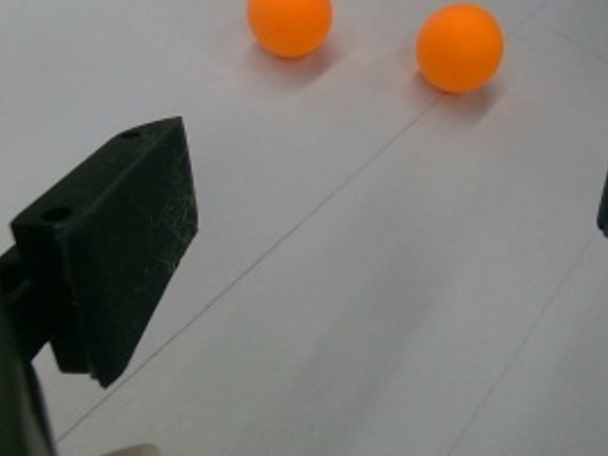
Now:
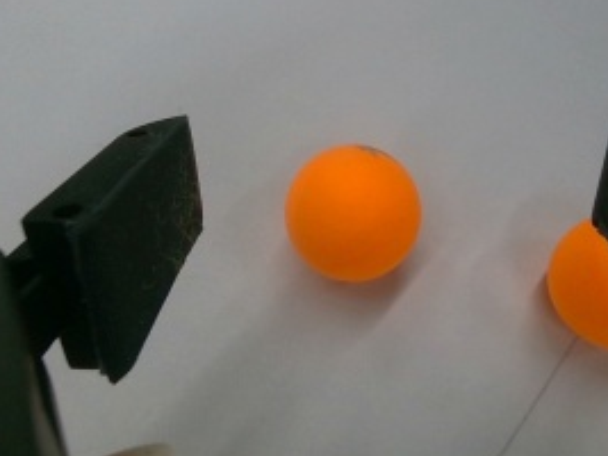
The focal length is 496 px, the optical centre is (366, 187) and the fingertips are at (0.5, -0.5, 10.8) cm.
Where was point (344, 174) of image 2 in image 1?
out of view
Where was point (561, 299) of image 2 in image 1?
[427, 68]
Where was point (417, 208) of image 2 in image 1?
[330, 12]
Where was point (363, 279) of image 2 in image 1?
[295, 54]
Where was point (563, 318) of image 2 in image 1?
[428, 79]
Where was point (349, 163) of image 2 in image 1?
out of view
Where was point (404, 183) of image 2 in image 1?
out of view
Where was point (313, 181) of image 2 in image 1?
out of view
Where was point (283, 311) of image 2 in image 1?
[246, 79]
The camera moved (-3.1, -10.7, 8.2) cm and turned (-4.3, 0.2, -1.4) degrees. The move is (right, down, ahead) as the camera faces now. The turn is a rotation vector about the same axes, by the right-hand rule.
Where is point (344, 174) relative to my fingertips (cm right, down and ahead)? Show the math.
In image 1: out of view, so can't triangulate
Estimated depth ~ 13.1 cm
Right of the camera = (x - centre x) * depth / focal length = (344 - 366) * 13.1 / 496 = -0.6 cm
Down from the camera = (y - centre y) * depth / focal length = (174 - 187) * 13.1 / 496 = -0.3 cm
From the fingertips = (right, down, depth) - fingertips = (-0.6, -0.3, 13.1) - (0.5, -0.5, 10.8) = (-1.1, 0.2, 2.3) cm
Between the fingers? no
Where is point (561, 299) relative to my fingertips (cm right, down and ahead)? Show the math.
In image 1: (427, 68)
Lens distortion: small
Corrected for the turn = (427, 68) rotated by (4.3, -0.2, 1.4) degrees = (430, 29)
Parallax in y = 29 - 299 = -270 px
Pixels from centre = 29 - 187 = -158 px
Depth = (focal length * move down - pixels from centre * move ahead) / parallax = (496 * (-10.7) - (-158) * 8.2) / (-270) = (-5307.2 - (-1295.6)) / (-270) = -4011.6 / (-270) = 14.9 cm
Right of the camera = (x - centre x) * depth / focal length = (561 - 366) * 14.9 / 496 = 5.9 cm
Down from the camera = (y - centre y) * depth / focal length = (299 - 187) * 14.9 / 496 = 3.4 cm
From the fingertips = (right, down, depth) - fingertips = (5.9, 3.4, 14.9) - (0.5, -0.5, 10.8) = (5.4, 3.9, 4.1) cm
Between the fingers? no
